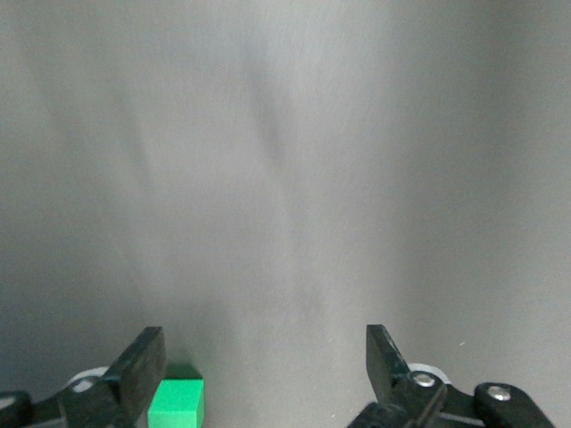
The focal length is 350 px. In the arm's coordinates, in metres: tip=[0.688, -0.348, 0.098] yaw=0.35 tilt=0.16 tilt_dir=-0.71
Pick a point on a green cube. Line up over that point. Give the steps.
Green cube: pixel (177, 406)
Spot straight below the gripper: (263, 268)
Error right in the picture ≈ -0.066 m
Error up in the picture ≈ -0.088 m
Picture right, in the arm's axes = (cos(yaw), sin(yaw)) = (cos(0.35), sin(0.35)) = (0.939, 0.343)
Picture up, in the arm's axes = (-sin(yaw), cos(yaw)) = (-0.343, 0.939)
Move = error right * picture right + error up * picture up = -0.066 * (0.939, 0.343) + (-0.088) * (-0.343, 0.939) = (-0.032, -0.105) m
Goal = tip + move = (0.688, -0.348) + (-0.032, -0.105) = (0.656, -0.453) m
Length of the move = sqrt((-0.032)^2 + (-0.105)^2) = 0.110 m
Lined up before moving (within 0.02 m)? 0.110 >= 0.02, so no
